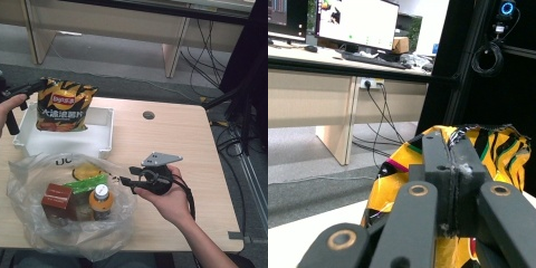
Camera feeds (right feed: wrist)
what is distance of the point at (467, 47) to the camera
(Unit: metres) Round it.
around 1.4 m
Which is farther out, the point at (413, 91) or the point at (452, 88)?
the point at (413, 91)
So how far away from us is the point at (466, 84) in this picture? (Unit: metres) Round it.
around 1.4 m
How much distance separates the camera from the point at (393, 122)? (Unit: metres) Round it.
around 1.8 m
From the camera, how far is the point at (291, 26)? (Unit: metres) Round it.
around 1.6 m
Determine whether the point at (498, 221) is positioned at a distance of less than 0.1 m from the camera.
yes
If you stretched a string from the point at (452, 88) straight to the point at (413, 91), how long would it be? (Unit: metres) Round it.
around 0.4 m
